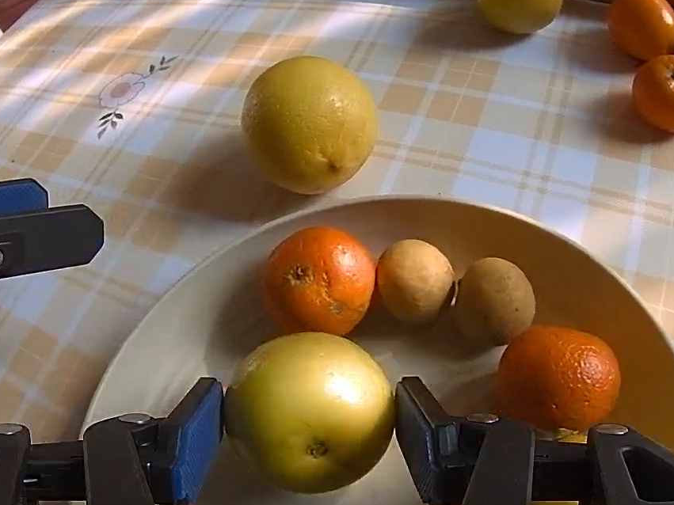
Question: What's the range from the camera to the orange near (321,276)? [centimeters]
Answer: 19.0 cm

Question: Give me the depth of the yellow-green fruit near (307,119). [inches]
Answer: 8.7 in

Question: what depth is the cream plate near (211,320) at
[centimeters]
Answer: 21.7 cm

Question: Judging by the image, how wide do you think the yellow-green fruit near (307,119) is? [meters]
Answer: 0.053 m

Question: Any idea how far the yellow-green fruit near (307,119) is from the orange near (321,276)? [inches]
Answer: 2.6 in

